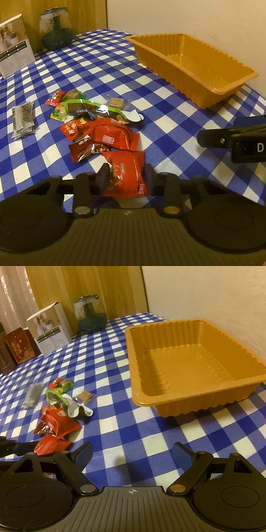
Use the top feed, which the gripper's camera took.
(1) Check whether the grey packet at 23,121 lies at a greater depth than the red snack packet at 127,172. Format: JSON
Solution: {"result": true}
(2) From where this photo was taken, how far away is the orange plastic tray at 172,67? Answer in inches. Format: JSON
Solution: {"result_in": 9.6}
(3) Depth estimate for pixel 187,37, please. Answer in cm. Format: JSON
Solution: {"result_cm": 37.0}
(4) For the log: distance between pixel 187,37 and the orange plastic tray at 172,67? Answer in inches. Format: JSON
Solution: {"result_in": 9.1}
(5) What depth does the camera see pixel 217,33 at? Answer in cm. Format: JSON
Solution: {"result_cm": 31.2}
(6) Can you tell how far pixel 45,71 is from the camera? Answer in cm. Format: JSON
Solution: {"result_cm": 34.7}
